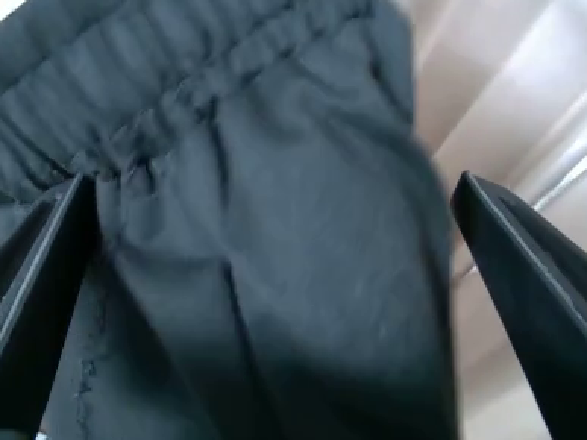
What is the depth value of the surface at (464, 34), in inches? 33.4 in
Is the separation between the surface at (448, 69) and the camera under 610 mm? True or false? false
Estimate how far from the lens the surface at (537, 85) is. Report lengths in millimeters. 777 mm
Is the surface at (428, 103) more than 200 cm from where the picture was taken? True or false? false
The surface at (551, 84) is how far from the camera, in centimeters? 76.1 cm
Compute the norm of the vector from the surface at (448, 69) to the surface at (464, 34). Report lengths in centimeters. 6.7 cm
